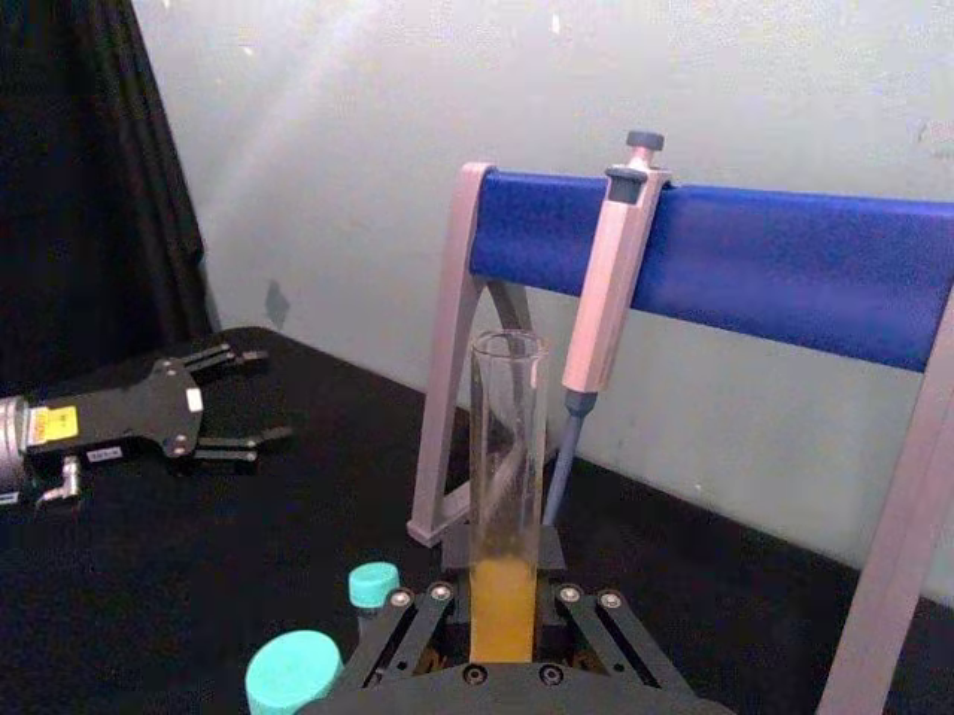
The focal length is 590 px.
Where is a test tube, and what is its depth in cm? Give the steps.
Location: (501, 535)
Edges: (472, 496), (540, 497)
Size in pixels = sqrt((540 - 472)^2 + (497 - 496)^2) = 68 px
Actual size ≈ 1.5 cm
Depth = focal length * actual size / size in pixels = 590 * 1.5 / 68 = 13.0 cm
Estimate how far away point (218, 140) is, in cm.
80.7
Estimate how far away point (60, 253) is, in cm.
83.7
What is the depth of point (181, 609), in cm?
39.2
